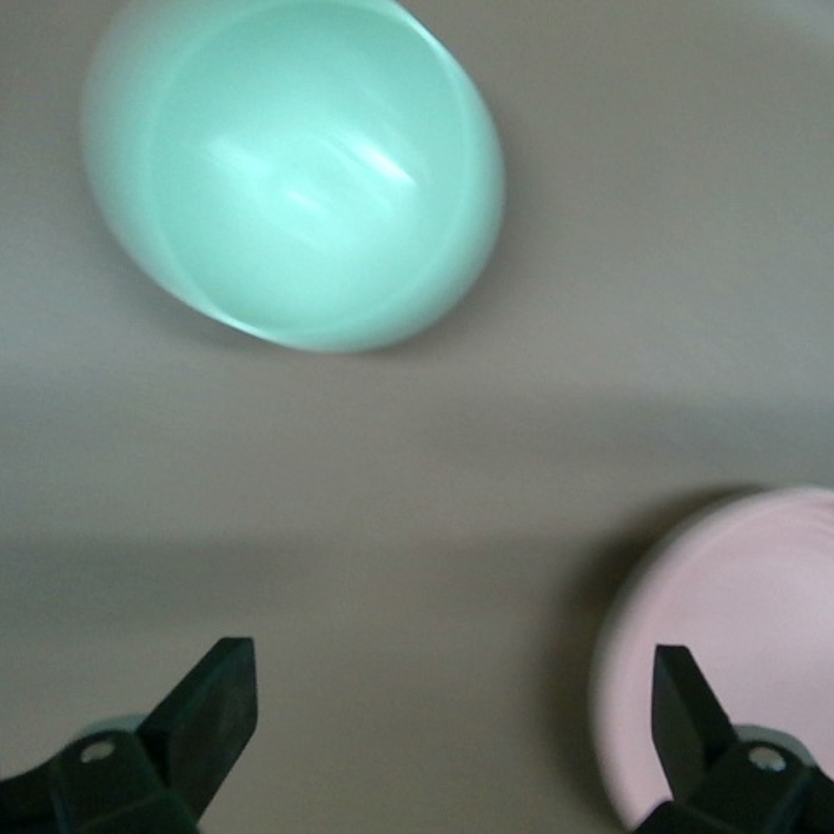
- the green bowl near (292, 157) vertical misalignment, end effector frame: 164 millimetres up
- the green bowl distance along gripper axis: 134 millimetres
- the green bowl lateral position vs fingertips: 76 millimetres to the left
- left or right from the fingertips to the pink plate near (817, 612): right
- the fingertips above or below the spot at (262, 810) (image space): above
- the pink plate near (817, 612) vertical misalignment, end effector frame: 46 millimetres down
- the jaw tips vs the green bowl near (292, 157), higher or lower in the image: lower
